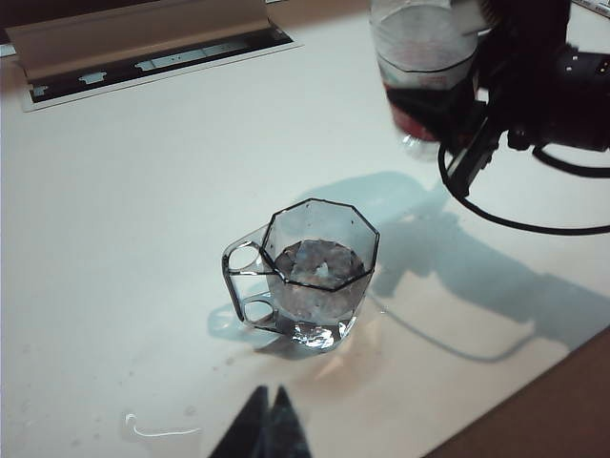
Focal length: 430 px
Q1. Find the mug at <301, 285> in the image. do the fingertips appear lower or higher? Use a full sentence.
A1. In the image, the fingertips appear lower than the mug at <301, 285>.

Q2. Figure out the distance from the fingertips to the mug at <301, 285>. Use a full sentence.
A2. From the fingertips, the distance to the mug at <301, 285> comes to 0.182 m.

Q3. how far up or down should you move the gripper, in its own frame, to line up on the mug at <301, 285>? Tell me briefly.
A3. Move 0.086 m down.

